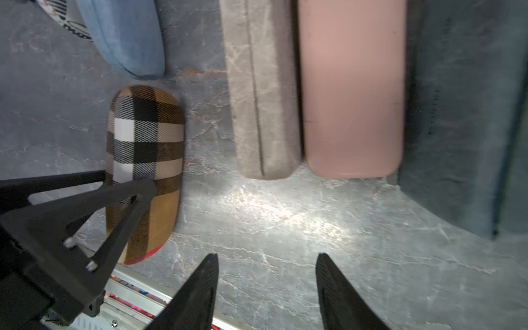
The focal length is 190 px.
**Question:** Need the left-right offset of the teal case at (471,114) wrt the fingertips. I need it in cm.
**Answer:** Right by 10.8 centimetres

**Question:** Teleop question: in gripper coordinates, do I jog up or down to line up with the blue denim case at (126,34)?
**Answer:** Up

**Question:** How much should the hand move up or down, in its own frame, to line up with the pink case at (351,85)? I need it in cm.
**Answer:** Up by 7.4 centimetres

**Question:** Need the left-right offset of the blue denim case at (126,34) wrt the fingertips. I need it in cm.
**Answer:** Left by 10.5 centimetres

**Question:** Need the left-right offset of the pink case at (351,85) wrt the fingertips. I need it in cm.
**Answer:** Right by 5.9 centimetres

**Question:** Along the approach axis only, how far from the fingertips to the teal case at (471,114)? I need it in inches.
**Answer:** 1.4 inches

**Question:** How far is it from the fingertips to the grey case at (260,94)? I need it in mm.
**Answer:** 88 millimetres

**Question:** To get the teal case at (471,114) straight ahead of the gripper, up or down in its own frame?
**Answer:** Up

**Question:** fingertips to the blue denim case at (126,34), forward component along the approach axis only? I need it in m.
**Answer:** 0.100 metres

